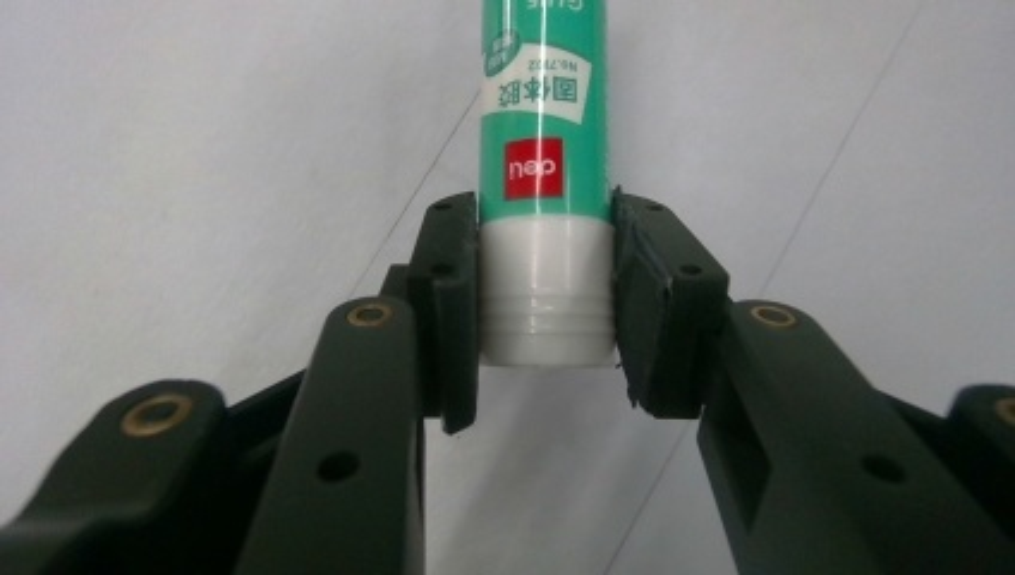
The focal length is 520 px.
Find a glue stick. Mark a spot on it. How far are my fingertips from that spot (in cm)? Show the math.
Where the fingertips would meet: pixel (530, 265), depth ≈ 10.8 cm
Glue stick: pixel (544, 183), depth ≈ 8.4 cm
Ahead = object depth - fingertip depth = 8.4 - 10.8 = -2.4 cm
Right of the fingertips ≈ 0.1 cm
Down from the fingertips ≈ -1.2 cm
Distance = √(ahead² + right² + down²) = √((-2.4)² + 0.1² + (-1.2)²) = 2.7 cm
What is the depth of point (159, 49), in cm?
16.1
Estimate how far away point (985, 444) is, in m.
0.059
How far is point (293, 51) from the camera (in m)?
0.155
